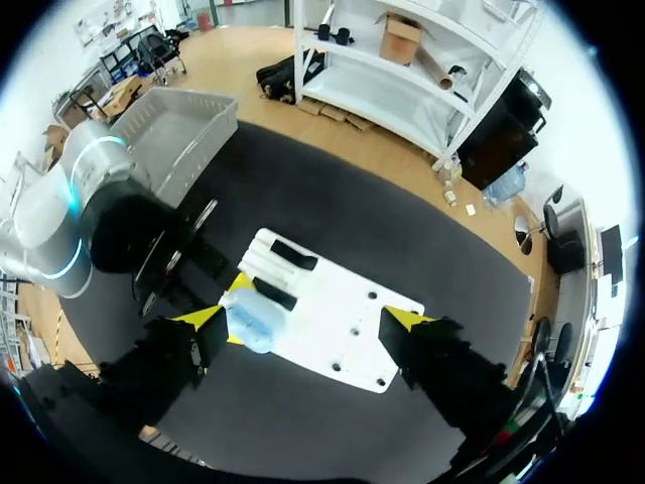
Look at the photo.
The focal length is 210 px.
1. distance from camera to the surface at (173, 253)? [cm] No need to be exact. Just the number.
16
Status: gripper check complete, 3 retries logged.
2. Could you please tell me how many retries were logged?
3 retries
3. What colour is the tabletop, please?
The tabletop is dark grey, nearly black.
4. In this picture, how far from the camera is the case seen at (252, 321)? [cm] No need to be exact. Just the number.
14
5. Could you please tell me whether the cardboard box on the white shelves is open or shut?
The cardboard box on the shelves is open.
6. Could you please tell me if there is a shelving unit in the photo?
Yes, there is.
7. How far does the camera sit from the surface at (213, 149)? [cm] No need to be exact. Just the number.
36
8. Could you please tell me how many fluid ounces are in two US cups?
There are 16 US fluid ounces in two US cups.
